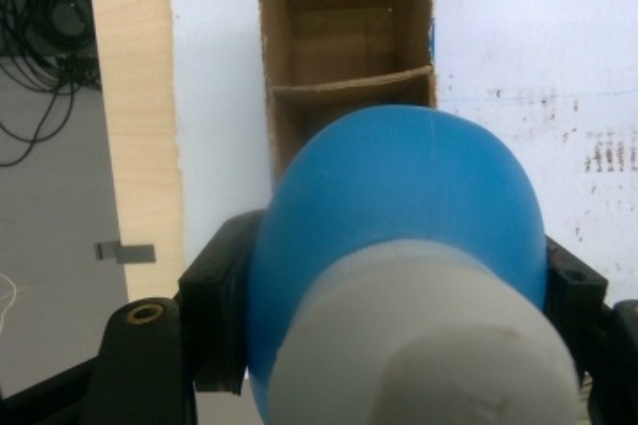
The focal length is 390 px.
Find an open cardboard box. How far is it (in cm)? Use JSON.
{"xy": [350, 61], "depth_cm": 37.9}
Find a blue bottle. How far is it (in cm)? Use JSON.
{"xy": [403, 197], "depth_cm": 7.2}
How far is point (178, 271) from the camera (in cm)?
44.3
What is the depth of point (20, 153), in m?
1.099
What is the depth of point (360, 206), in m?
0.073
